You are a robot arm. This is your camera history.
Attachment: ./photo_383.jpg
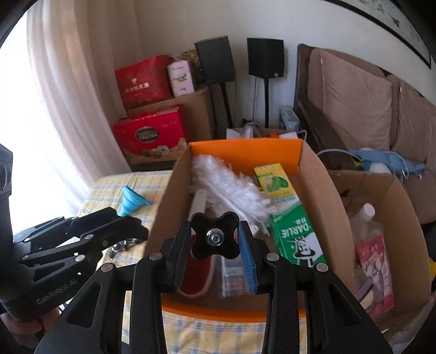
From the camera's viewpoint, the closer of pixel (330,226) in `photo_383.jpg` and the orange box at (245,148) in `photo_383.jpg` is pixel (330,226) in `photo_383.jpg`.
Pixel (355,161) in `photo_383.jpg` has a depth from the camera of 47.1 centimetres.
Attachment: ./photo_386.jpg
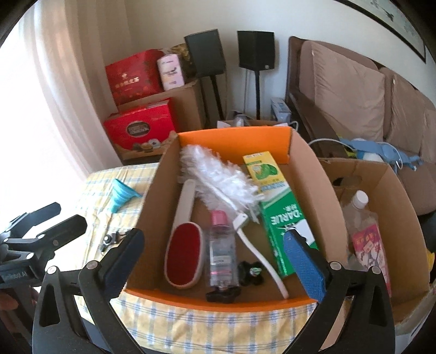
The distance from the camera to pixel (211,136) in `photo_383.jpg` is 81.4 centimetres.
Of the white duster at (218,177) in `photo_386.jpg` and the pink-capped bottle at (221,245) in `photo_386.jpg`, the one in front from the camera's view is the pink-capped bottle.
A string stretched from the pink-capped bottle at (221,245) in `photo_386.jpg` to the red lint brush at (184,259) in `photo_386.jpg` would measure 5.7 centimetres.
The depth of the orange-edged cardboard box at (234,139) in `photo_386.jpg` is 32.3 centimetres.
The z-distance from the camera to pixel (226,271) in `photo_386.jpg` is 19.6 centimetres.
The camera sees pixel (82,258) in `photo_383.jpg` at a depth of 6.6 centimetres.
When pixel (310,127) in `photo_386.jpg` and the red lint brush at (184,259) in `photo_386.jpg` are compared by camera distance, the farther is pixel (310,127) in `photo_386.jpg`.
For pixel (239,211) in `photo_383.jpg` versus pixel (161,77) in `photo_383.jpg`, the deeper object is pixel (161,77) in `photo_383.jpg`.
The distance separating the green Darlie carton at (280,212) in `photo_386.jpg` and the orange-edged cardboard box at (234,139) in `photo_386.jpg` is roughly 16.9 centimetres.
